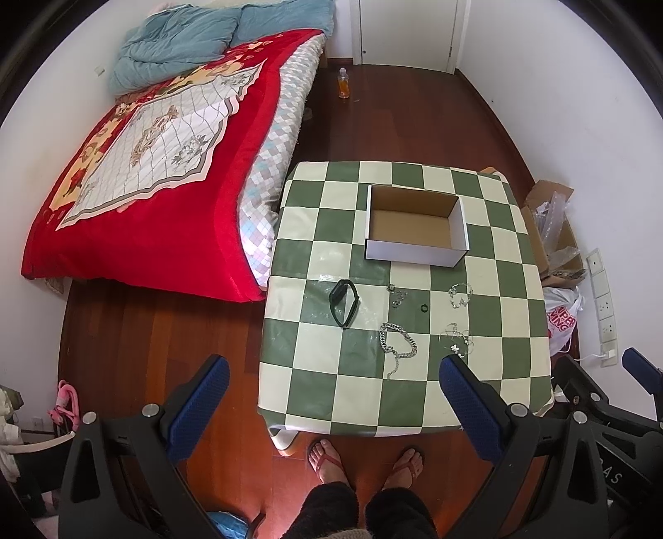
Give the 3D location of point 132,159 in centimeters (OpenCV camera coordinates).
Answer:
(-77.6, -46.9, 66.5)

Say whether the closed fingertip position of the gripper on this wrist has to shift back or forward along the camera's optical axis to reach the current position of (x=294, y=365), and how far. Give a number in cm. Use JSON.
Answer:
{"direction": "forward", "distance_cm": 27.8}

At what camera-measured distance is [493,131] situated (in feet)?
4.068

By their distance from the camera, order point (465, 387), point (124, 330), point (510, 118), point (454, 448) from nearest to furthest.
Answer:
point (465, 387) → point (454, 448) → point (124, 330) → point (510, 118)

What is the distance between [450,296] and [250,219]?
42.6 cm

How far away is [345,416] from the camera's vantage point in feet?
1.217

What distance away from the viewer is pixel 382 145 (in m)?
1.191

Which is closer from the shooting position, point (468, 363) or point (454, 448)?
point (468, 363)

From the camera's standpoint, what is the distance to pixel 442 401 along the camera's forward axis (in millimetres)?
365

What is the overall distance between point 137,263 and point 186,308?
0.395 metres

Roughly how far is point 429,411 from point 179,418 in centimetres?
40.4

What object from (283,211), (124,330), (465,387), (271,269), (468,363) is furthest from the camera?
(124,330)

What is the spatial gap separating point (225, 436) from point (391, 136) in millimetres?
1621

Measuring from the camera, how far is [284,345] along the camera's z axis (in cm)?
42.1

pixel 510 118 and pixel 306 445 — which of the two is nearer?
pixel 306 445

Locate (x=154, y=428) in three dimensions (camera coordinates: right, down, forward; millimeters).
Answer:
(-56, 46, 55)

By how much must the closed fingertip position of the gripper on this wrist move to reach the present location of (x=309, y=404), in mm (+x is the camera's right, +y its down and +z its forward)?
(-39, 167, 252)

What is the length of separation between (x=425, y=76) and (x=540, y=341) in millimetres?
2260

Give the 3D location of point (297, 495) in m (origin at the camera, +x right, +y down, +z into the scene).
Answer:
(-0.126, 0.756, 0.653)

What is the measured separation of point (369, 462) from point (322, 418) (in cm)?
51.9

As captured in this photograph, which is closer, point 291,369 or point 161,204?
point 291,369

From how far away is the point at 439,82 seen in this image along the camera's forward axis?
1.507 meters

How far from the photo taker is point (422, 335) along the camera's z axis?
410 millimetres

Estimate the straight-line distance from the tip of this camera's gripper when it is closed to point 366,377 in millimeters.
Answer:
294

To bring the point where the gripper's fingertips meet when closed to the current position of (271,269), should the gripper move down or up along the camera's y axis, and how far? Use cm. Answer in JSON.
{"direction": "up", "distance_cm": 5.8}

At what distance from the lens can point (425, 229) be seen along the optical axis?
1.581 feet

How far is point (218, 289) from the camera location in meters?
0.658
